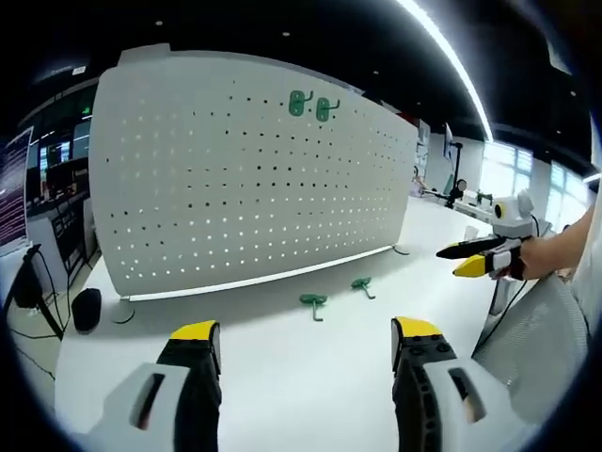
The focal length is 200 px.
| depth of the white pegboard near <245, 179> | 28 cm |
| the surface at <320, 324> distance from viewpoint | 27 cm |
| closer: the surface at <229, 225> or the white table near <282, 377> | The white table near <282, 377> |
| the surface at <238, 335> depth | 24 cm |
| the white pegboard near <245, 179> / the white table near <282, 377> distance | 27 cm |
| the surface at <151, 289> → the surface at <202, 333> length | 27 cm |
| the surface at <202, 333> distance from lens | 8 cm |
